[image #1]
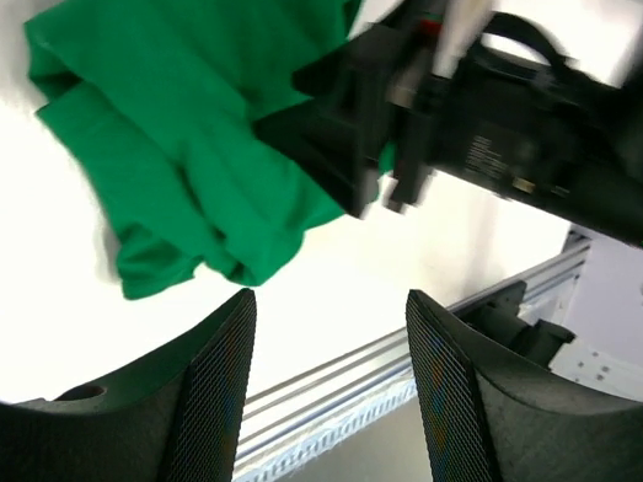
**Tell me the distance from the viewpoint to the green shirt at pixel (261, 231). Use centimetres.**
30.8 centimeters

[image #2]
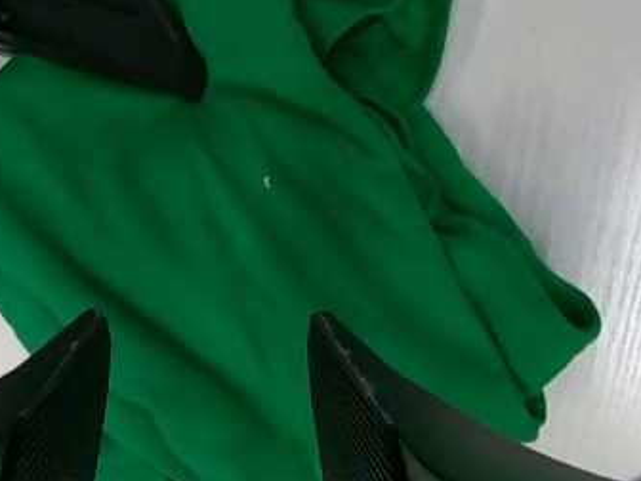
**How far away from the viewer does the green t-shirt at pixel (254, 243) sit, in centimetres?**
26.3 centimeters

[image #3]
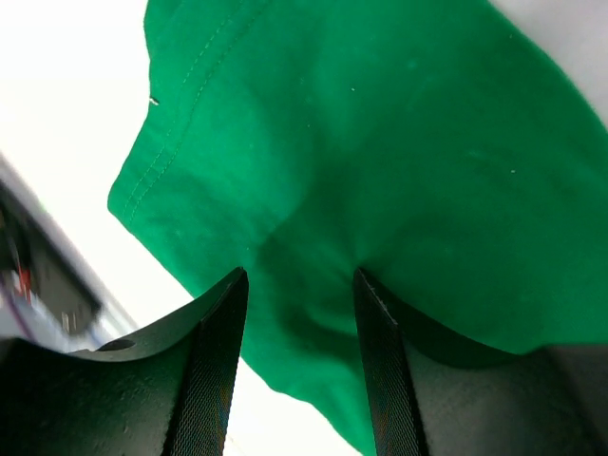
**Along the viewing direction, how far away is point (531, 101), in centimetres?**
9.5 centimeters

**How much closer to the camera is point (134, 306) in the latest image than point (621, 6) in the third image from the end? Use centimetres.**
29.4 centimeters

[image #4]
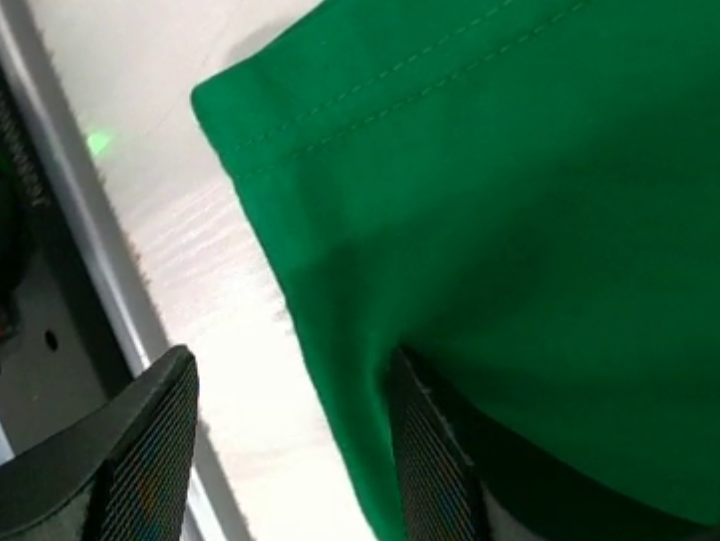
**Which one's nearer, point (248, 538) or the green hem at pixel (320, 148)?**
The green hem at pixel (320, 148)

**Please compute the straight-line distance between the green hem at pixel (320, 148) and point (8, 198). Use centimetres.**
10.0 centimeters

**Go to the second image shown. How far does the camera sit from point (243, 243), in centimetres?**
26.3 centimeters

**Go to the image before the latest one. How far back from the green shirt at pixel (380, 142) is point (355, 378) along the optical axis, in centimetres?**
4.6 centimeters

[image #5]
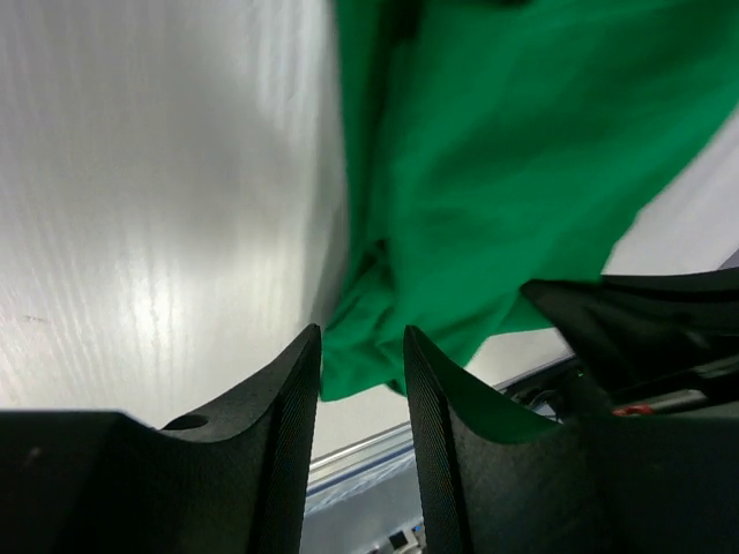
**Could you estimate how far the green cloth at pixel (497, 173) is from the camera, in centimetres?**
14.9 centimeters

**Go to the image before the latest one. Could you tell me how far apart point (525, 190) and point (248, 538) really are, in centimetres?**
12.6 centimeters

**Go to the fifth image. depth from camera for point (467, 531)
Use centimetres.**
7.0 centimeters

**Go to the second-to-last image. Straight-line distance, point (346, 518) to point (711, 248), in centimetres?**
10.1 centimeters

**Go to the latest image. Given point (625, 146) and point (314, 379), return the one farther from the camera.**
Point (625, 146)

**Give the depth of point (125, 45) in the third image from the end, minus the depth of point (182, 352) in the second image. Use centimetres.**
-11.4 centimeters

